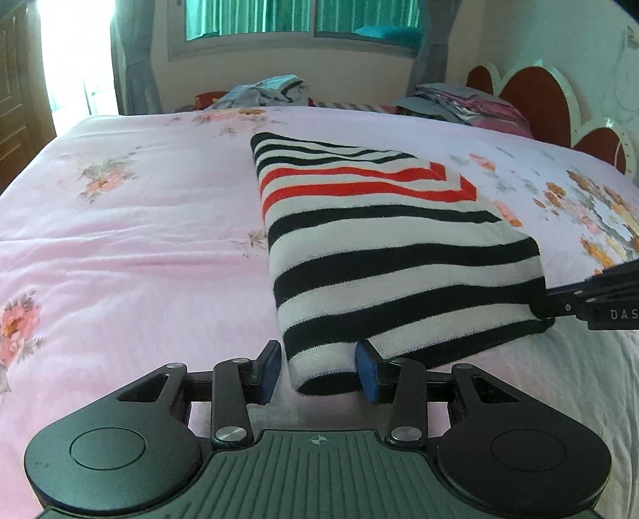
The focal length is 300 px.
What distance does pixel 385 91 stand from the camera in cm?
172.0

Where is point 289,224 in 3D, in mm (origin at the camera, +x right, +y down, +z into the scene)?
(-20, -36, 197)

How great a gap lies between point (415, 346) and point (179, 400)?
118 mm

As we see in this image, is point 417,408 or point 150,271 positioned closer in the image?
point 417,408

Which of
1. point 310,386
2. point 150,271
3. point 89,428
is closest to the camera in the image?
point 89,428

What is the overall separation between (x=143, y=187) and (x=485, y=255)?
0.351 meters

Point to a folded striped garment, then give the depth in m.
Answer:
(383,247), 0.184 m

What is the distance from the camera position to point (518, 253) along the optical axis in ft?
0.652

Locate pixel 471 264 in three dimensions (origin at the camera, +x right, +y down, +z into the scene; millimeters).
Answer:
(104, -9, 187)

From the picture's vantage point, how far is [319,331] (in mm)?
150

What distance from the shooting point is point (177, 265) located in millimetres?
214

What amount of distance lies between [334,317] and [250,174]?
0.233 meters

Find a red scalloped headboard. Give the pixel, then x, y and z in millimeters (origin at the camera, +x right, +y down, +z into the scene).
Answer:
(535, 100), at (1228, -1012, 1130)

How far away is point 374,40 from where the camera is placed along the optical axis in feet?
4.988

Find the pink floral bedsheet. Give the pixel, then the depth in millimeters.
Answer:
(131,247), 221 millimeters

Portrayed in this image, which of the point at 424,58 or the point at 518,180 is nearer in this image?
the point at 518,180

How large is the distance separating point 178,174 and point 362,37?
199.5cm

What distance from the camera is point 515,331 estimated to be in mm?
181

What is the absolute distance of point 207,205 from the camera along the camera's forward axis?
0.273 m

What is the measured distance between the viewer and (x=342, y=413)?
148 mm
